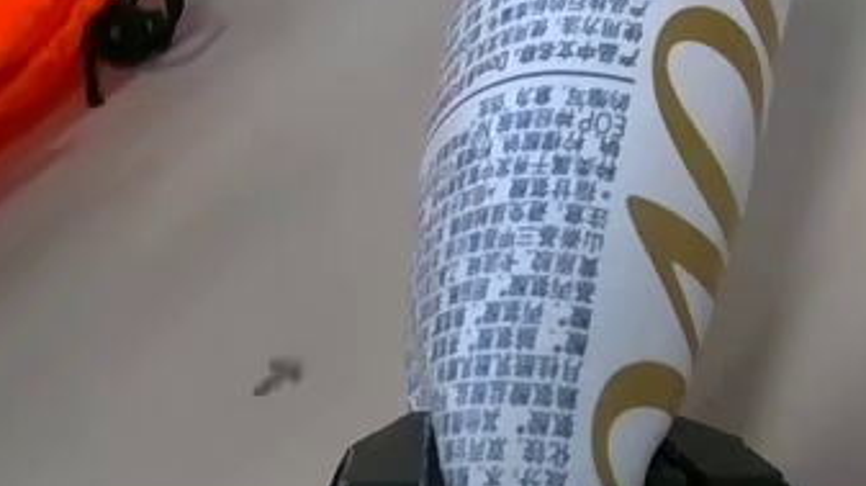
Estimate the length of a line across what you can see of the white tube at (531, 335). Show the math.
Physical size ≈ 2.3 cm
Opposite edges: (412, 317), (691, 360)
Apparent size = √((691 − 412)² + (360 − 317)²) = 282 px
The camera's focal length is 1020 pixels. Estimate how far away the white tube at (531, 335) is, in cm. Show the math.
Distance = focal length × physical size ÷ apparent size = 1020 × 2.3 ÷ 282 = 8.3 cm
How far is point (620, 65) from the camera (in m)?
0.085
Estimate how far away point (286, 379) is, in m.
0.149
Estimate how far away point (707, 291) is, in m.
0.085
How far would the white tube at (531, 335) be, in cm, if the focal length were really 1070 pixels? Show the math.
Distance = focal length × physical size ÷ apparent size = 1070 × 2.3 ÷ 282 = 8.7 cm
